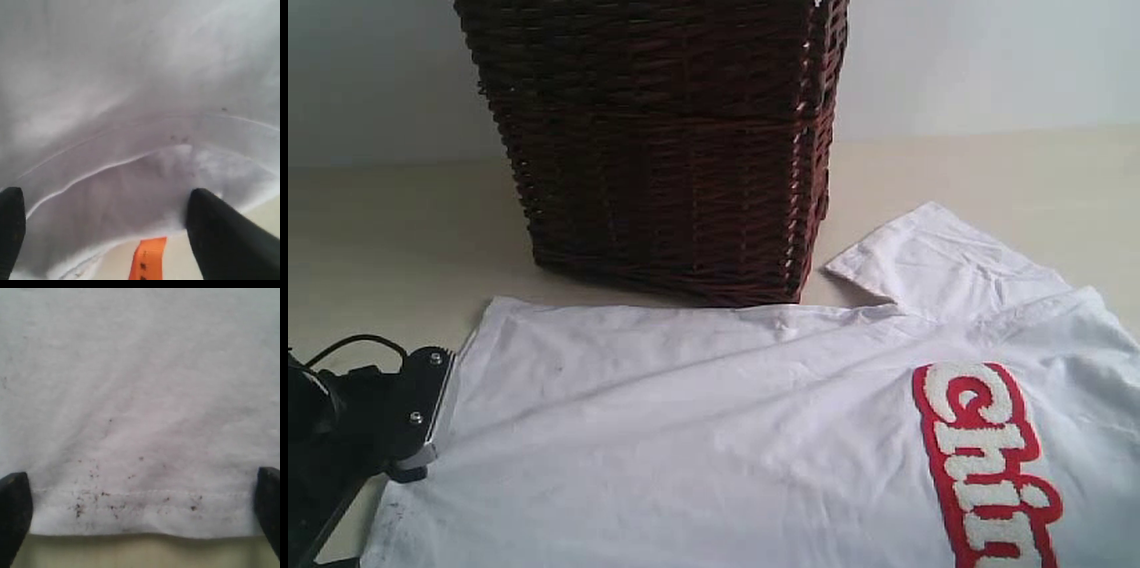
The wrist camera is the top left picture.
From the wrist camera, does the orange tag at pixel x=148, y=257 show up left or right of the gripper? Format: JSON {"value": "right"}
